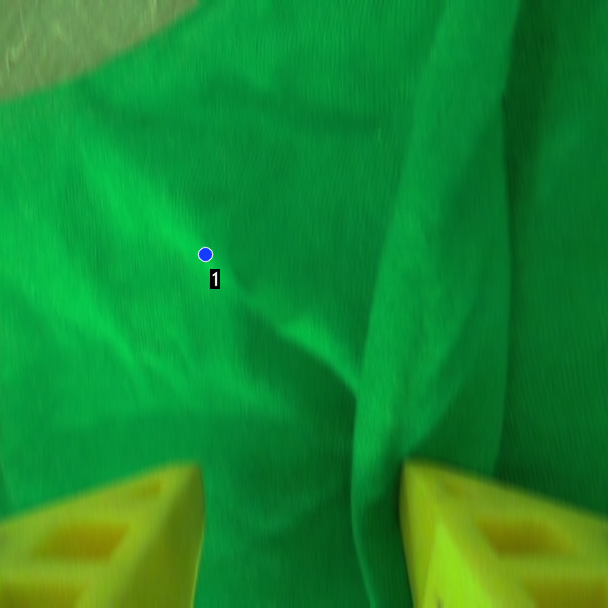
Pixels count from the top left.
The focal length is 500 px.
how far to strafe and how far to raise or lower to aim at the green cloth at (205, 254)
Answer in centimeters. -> 2.1 to the left, then 3.4 up
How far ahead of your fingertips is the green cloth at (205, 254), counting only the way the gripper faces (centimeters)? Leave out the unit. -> 3.4
